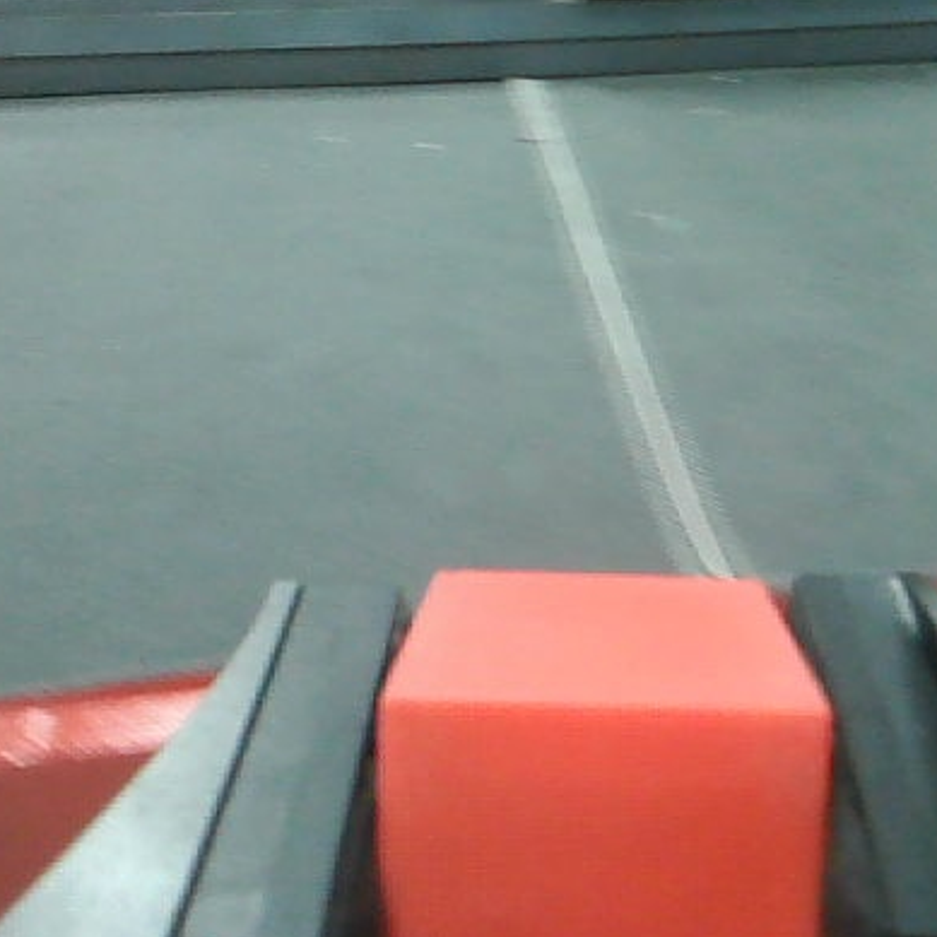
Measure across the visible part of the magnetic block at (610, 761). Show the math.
Real span ≈ 3.3 cm
Endpoints: (379, 761), (832, 761)
Span in the image = 832 - 379 = 453 px
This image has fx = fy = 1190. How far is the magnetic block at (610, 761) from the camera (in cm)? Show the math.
Depth = focal length × real span / span in the image = 1190 × 3.3 / 453 = 8.7 cm
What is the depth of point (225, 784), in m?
0.084
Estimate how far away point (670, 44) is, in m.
1.324
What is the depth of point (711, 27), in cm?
134.8
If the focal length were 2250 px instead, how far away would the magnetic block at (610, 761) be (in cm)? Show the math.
Depth = focal length × real span / span in the image = 2250 × 3.3 / 453 = 16.4 cm
